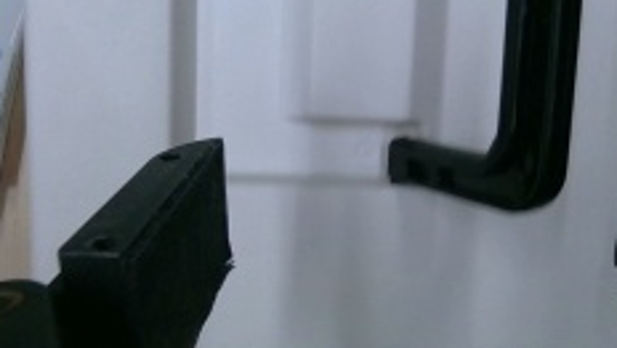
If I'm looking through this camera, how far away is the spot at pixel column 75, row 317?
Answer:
Looks like 7.0 centimeters.
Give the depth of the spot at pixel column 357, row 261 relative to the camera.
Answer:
That's 14.4 centimeters.
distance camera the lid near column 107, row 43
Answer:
Roughly 13.4 centimeters from the viewpoint.
